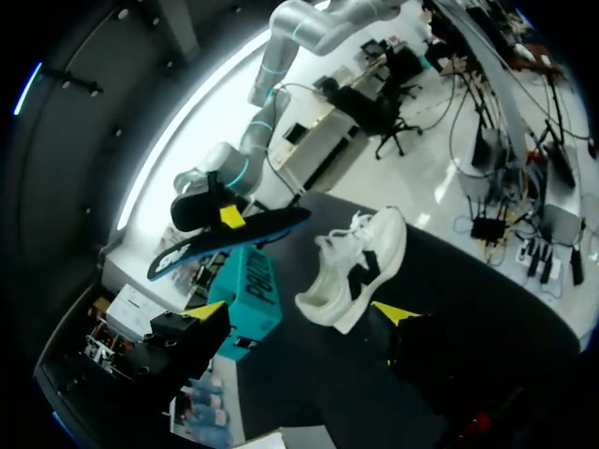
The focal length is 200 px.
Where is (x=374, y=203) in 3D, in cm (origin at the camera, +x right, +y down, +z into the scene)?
(70.7, -24.9, 177.5)

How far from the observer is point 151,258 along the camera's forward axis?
3.044 metres

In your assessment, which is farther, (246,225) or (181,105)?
(181,105)

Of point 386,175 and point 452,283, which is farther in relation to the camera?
point 386,175

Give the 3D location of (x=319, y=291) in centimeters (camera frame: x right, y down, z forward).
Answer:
(3.9, 12.5, 38.6)

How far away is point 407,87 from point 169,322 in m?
3.914

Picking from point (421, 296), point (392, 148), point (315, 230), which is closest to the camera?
point (421, 296)

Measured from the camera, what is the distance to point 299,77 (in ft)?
8.766

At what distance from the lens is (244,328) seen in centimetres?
52.4

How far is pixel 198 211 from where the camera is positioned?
1.068 ft

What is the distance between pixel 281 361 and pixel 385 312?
1.560 feet

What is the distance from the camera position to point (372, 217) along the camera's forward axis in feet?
1.352

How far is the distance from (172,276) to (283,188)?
2.658m

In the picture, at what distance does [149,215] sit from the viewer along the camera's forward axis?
2819 mm

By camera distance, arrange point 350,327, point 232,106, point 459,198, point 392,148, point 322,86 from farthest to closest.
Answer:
point 232,106, point 392,148, point 322,86, point 459,198, point 350,327

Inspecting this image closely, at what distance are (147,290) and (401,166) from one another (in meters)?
4.207

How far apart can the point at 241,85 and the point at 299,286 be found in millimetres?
3372

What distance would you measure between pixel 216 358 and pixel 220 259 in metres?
1.705

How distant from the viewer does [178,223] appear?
0.311 meters

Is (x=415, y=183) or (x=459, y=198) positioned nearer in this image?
(x=459, y=198)

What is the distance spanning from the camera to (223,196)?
1.104 ft

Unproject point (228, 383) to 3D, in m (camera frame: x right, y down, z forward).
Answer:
(-0.894, 1.923, 1.805)

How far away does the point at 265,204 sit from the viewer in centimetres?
323.6
